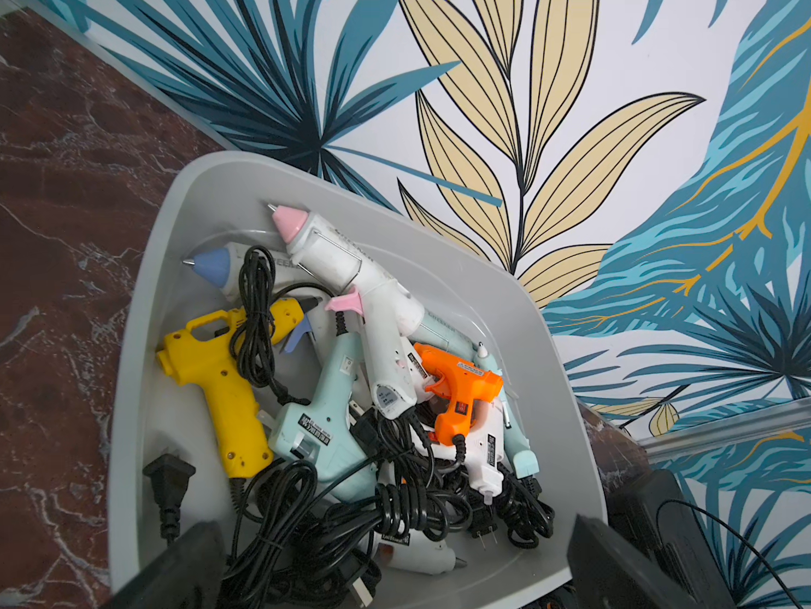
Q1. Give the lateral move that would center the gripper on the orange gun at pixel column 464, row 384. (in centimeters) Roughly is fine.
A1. right by 7cm

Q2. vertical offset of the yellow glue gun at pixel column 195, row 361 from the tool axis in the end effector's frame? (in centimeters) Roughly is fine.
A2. down by 5cm

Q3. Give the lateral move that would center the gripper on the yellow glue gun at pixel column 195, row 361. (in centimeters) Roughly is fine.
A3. left by 14cm

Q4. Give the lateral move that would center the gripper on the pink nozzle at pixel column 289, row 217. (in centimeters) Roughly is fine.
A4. left by 9cm

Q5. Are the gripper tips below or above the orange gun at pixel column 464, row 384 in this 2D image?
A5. below

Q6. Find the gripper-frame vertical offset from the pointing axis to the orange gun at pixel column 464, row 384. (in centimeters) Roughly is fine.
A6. down by 12cm

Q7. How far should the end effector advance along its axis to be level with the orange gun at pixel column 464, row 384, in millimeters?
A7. about 236mm

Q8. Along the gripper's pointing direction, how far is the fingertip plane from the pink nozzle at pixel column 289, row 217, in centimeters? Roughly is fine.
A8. about 25cm

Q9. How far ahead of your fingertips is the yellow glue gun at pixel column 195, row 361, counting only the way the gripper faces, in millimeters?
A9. about 154mm

